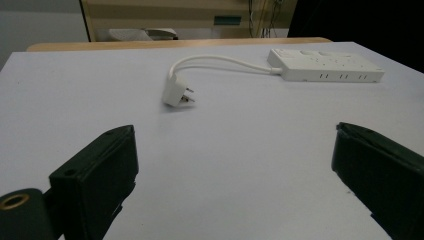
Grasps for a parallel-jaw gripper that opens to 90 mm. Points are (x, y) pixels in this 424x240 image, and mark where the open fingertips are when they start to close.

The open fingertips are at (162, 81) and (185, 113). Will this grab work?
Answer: Yes

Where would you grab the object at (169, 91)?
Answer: [[155, 96], [193, 97]]

